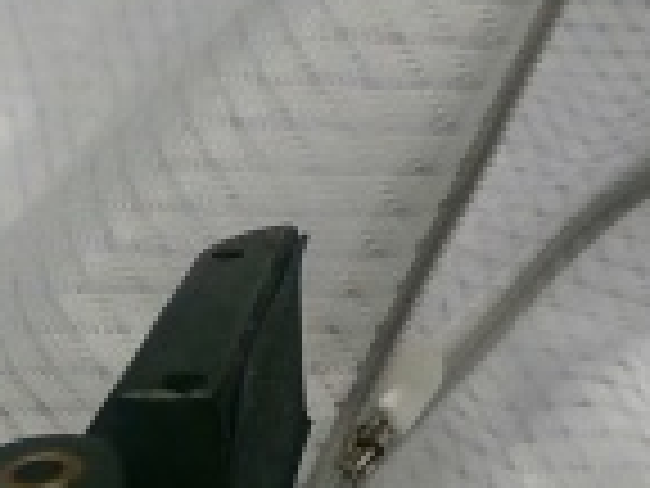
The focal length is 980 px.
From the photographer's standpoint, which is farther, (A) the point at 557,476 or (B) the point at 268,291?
(A) the point at 557,476

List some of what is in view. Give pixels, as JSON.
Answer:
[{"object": "white mesh bag", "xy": [133, 56]}]

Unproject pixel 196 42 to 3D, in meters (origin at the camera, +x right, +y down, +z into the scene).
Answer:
(-0.029, -0.046, 0.227)

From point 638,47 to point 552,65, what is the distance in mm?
20

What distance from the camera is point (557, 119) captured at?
0.701 feet

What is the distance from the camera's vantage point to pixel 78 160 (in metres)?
0.21

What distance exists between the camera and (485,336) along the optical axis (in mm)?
191

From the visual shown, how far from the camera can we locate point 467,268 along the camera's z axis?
0.20 meters

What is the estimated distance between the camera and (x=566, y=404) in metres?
0.18

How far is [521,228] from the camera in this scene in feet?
0.66

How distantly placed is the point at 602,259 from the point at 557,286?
0.44 inches

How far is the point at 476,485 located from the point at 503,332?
3.1 cm

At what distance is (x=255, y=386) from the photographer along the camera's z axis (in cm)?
8.3

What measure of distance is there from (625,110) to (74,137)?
121 millimetres

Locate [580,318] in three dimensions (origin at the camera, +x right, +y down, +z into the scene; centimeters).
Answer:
(5.1, 1.5, 19.1)

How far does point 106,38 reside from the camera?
0.23 meters
